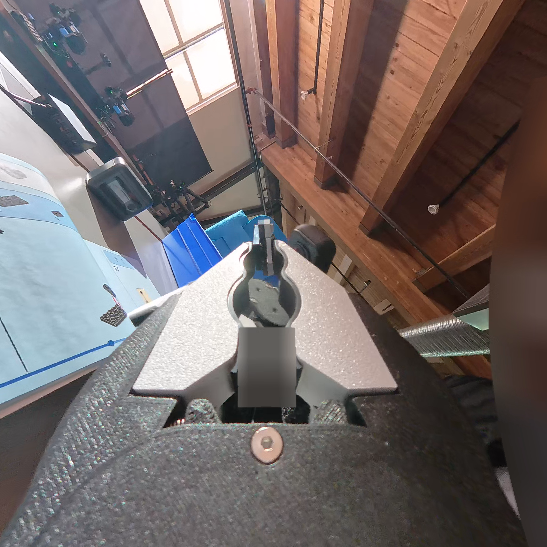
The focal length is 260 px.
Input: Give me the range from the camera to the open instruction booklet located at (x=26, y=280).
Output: 10.7 centimetres
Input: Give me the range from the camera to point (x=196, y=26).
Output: 329.6 centimetres
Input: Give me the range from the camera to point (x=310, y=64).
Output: 353.3 centimetres
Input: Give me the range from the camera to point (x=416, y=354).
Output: 7.4 centimetres
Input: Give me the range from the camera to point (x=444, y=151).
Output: 268.9 centimetres
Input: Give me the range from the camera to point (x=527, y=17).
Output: 169.9 centimetres
